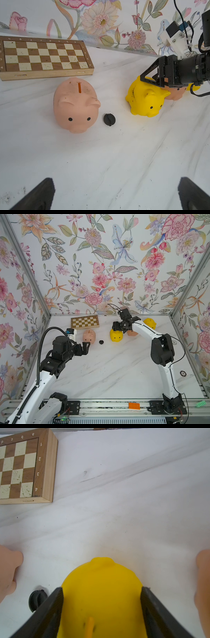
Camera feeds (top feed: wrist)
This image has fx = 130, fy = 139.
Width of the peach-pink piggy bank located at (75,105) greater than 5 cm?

yes

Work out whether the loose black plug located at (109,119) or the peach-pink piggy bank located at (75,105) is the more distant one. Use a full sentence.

Of the loose black plug located at (109,119) and the peach-pink piggy bank located at (75,105), the one sitting further away is the loose black plug.

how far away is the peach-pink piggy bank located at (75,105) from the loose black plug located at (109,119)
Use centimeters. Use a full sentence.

From the loose black plug located at (109,119) to the peach-pink piggy bank located at (75,105) it is 14.0 cm.

